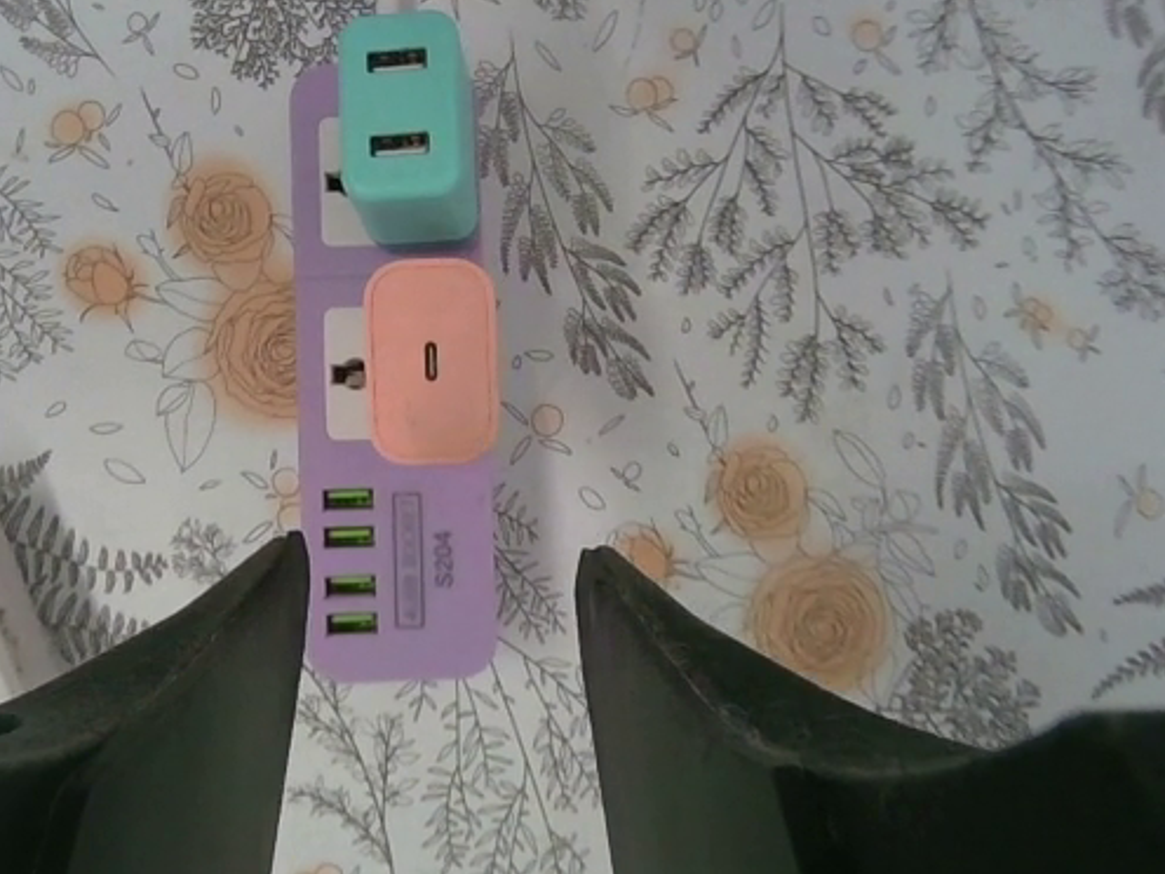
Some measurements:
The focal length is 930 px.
Question: How long is the teal plug at column 407, row 125 physically?
1. 0.05 m
2. 0.03 m
Answer: 1. 0.05 m

Question: From this vantage point, how far off is the teal plug at column 407, row 125?
1. 0.32 m
2. 0.55 m
3. 0.19 m
Answer: 3. 0.19 m

Question: How wide is the teal plug at column 407, row 125 from the gripper's point of view? I need it in metres. No need to be exact.
Answer: 0.03 m

Question: which one closer to camera, the pink plug at column 433, row 367 or the purple socket strip at column 400, row 588?
1. the pink plug
2. the purple socket strip
Answer: 1. the pink plug

Question: distance from the purple socket strip at column 400, row 588 to the pink plug at column 433, row 367?
1. 0.11 m
2. 0.07 m
Answer: 2. 0.07 m

